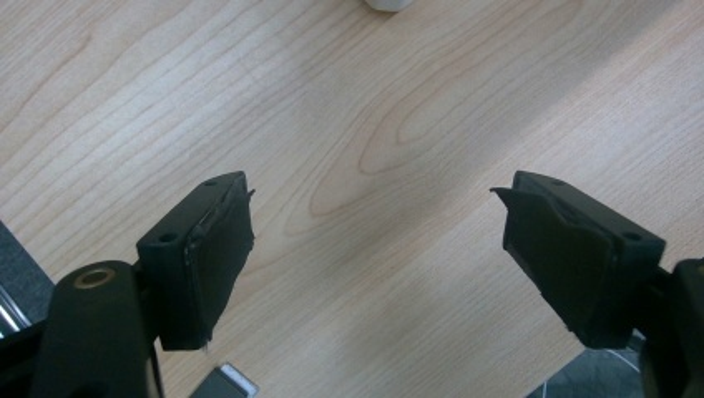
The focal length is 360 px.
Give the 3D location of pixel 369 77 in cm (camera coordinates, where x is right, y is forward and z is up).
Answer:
(0.9, 16.7, 5.6)

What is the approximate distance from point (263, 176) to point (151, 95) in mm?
65

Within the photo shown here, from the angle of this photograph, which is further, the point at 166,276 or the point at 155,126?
the point at 155,126

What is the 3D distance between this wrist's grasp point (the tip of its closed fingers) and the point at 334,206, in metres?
0.059

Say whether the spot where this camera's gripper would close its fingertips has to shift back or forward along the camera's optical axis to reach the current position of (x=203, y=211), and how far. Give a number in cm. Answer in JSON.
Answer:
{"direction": "back", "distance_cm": 3.1}

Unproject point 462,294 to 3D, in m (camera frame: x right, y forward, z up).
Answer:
(0.053, 0.170, -0.045)

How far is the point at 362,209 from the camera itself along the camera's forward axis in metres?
0.168

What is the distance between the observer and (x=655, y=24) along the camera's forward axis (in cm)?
16.5

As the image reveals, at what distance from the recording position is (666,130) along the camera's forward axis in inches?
6.56

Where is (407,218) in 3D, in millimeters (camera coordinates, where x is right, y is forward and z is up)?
(27, 169, -9)

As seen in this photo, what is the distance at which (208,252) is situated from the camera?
7.7 cm

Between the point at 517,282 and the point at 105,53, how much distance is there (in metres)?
0.222

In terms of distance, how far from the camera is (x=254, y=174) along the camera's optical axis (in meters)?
0.168

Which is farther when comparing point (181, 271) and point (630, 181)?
point (630, 181)

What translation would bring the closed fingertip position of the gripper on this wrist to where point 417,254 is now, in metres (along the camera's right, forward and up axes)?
(0.021, 0.057, -0.020)

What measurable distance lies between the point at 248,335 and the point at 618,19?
228 millimetres

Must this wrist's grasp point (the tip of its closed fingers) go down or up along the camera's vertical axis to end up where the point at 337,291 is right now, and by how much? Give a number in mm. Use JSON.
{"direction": "down", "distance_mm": 37}

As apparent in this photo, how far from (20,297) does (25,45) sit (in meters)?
0.921

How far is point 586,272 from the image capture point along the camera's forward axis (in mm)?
73

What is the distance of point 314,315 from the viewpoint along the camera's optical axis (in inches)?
6.69

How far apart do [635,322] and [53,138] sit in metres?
0.226

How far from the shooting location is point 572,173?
168 mm

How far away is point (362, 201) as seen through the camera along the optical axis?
6.63 inches

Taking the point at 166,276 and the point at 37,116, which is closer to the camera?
the point at 166,276

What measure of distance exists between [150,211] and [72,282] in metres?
0.110
